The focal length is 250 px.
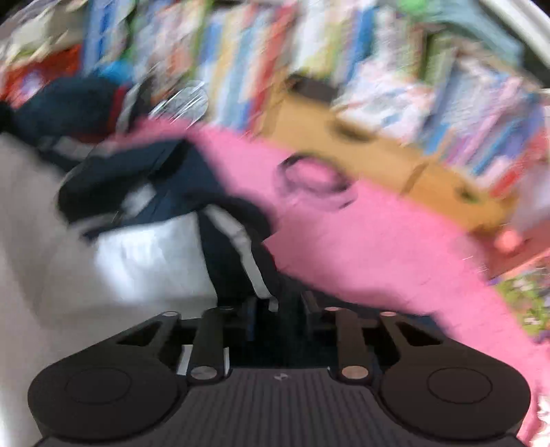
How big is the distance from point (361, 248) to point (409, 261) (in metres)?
0.06

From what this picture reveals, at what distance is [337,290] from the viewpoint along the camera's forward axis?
207 mm

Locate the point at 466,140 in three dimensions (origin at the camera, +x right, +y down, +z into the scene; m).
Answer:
(0.309, -0.157, 0.327)

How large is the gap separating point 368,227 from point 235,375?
257 millimetres

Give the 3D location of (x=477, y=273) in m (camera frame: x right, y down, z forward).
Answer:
(0.271, 0.053, 0.278)

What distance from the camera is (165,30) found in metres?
0.28

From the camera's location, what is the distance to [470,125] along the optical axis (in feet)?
1.01

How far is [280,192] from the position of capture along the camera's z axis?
283 millimetres

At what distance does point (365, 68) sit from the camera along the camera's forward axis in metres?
0.28

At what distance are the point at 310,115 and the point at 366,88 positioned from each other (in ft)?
0.29

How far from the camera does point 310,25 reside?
0.958 ft

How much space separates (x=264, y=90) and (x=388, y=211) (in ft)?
0.79

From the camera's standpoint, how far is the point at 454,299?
23.6cm

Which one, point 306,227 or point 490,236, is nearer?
point 306,227

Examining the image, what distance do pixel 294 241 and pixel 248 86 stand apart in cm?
25.5

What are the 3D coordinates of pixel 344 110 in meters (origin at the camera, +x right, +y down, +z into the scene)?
(0.088, -0.173, 0.321)

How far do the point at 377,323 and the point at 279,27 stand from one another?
15.09 inches

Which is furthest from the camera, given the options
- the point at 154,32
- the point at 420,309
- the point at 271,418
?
the point at 154,32

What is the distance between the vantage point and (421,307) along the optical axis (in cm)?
21.6

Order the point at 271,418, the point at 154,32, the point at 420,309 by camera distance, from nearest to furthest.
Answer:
the point at 271,418
the point at 420,309
the point at 154,32

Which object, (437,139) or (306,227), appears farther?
(437,139)

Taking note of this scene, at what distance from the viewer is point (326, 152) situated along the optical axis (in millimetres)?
357

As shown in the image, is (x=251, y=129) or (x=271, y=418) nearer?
(x=271, y=418)
